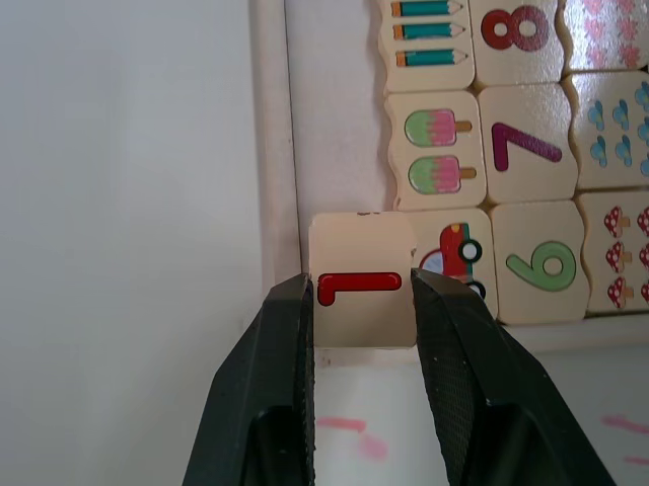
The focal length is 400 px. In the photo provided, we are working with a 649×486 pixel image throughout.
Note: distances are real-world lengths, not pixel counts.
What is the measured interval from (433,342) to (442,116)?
0.229 feet

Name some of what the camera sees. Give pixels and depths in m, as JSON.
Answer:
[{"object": "puzzle board", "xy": [271, 152], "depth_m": 0.119}]

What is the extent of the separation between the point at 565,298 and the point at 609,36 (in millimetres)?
82

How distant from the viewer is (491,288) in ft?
0.386

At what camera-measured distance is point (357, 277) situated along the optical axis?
9.6 centimetres

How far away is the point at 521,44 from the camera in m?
0.120

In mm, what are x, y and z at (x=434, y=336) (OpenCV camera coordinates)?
(23, 20, 82)

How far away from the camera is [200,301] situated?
0.118 meters

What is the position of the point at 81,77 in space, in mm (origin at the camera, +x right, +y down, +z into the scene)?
(-74, -50, 119)

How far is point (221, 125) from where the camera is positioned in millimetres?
120

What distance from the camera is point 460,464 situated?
0.221 ft

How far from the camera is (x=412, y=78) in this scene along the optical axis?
0.392 feet

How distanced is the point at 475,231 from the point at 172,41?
10.8cm

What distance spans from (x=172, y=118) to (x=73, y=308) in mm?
63

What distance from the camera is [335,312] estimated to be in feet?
0.313
